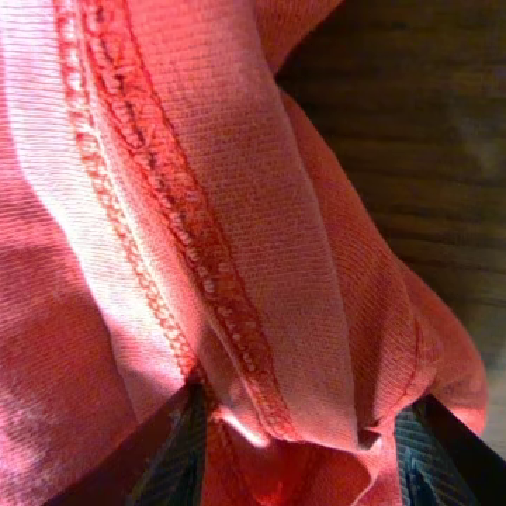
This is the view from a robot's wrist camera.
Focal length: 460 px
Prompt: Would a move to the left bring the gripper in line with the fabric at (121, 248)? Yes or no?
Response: Yes

